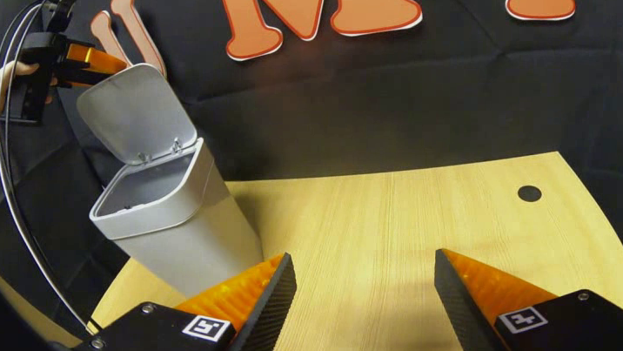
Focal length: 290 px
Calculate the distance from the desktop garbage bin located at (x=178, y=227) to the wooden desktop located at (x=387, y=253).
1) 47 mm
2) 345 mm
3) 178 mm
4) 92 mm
2
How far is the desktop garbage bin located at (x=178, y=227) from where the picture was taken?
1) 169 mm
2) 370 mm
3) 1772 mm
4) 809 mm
2
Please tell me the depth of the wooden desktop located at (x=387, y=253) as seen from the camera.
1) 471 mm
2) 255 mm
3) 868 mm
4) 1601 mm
1
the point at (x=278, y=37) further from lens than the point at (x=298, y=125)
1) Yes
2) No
2
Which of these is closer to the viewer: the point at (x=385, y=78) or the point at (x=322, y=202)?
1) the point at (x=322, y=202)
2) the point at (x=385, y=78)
2
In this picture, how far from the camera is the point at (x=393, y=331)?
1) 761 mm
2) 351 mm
2
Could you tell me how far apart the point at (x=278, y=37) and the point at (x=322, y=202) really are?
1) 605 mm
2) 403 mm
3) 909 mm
2
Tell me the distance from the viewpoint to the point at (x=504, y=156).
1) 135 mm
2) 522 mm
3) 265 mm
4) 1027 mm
2
